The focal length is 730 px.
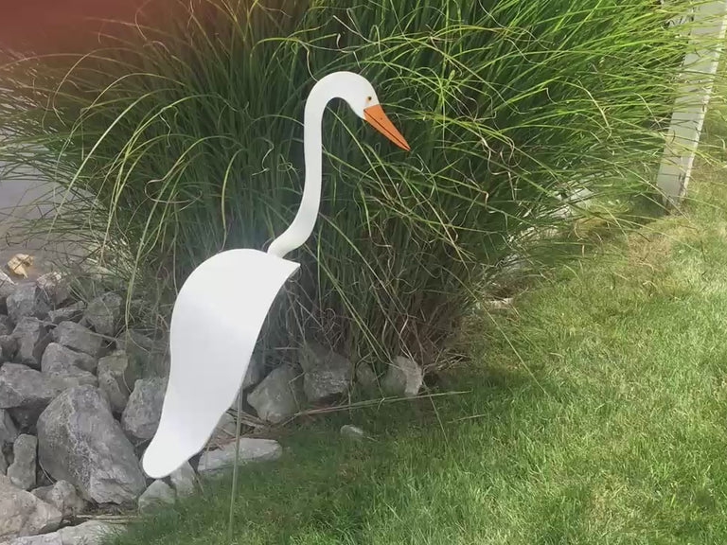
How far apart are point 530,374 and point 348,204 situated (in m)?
0.47

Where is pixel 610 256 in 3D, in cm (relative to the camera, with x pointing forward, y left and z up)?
(169, -55, 4)

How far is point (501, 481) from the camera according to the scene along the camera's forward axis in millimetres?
1114

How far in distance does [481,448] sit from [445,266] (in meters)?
0.31

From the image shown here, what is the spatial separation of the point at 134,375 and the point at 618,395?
0.86 m

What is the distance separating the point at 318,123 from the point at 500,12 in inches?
16.4

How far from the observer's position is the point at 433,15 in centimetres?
108

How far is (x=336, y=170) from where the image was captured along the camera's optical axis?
1.10m

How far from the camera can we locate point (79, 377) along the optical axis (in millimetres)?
1298

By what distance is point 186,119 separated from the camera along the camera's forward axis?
1.07 metres

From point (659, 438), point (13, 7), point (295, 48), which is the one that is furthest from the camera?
point (659, 438)

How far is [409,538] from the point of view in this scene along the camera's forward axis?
1.02m

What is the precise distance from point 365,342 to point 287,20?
1.88 feet

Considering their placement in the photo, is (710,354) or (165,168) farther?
(710,354)

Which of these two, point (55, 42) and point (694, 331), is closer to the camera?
point (55, 42)

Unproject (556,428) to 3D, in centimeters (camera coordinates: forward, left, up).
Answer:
(123, -32, -26)

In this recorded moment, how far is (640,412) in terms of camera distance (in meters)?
1.26

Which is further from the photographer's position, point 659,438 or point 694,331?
point 694,331

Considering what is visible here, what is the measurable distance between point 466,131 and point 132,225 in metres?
0.59

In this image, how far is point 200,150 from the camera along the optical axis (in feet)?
3.56

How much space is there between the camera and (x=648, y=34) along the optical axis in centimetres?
121

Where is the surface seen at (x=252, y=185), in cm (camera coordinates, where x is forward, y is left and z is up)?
(114, 17, 14)

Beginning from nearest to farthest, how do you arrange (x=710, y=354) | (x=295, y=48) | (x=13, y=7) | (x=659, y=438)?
(x=13, y=7) < (x=295, y=48) < (x=659, y=438) < (x=710, y=354)
